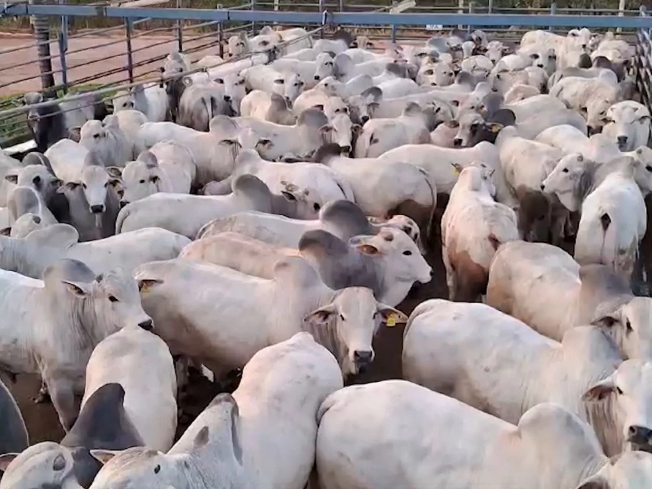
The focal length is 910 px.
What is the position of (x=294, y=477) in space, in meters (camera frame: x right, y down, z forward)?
(-0.13, 0.94, 3.66)

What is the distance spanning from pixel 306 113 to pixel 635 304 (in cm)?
481

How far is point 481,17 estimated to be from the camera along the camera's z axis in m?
5.89

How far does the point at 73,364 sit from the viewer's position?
4.75m

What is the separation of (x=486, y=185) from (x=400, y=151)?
3.92 ft

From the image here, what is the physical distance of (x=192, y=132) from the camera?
8687 millimetres

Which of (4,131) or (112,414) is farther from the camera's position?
(4,131)

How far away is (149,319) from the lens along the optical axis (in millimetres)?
4450

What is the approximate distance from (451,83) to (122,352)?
28.1ft

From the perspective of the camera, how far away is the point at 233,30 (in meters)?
17.0

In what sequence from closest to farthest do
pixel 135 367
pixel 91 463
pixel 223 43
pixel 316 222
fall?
pixel 91 463, pixel 135 367, pixel 316 222, pixel 223 43

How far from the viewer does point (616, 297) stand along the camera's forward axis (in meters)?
4.70

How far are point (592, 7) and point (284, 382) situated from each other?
19838 mm

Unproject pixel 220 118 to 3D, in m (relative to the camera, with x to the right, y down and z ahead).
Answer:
(-0.99, -1.18, 8.51)

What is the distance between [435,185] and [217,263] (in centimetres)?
260

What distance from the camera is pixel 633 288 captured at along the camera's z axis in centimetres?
639

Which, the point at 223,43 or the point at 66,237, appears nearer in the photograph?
the point at 66,237

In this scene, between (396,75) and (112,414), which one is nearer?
(112,414)

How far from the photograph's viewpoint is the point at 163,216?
627 cm

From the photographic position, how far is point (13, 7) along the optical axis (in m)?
7.65

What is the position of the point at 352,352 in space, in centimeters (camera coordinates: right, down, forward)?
(13, 52, 440)

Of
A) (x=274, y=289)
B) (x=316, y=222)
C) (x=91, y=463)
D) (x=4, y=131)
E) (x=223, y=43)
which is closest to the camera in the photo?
(x=91, y=463)

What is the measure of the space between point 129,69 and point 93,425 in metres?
9.59
